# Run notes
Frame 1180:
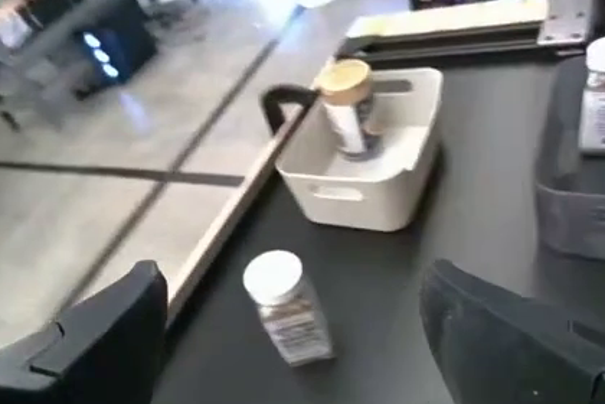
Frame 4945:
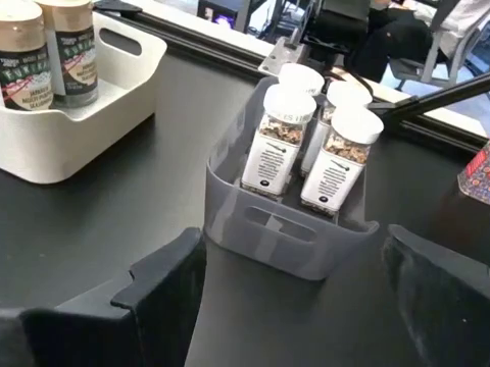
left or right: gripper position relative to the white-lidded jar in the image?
left
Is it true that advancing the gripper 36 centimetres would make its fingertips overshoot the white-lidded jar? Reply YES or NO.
YES
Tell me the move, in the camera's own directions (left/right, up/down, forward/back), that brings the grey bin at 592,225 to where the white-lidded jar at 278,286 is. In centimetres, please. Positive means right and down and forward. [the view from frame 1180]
-27.9, +5.2, -0.7
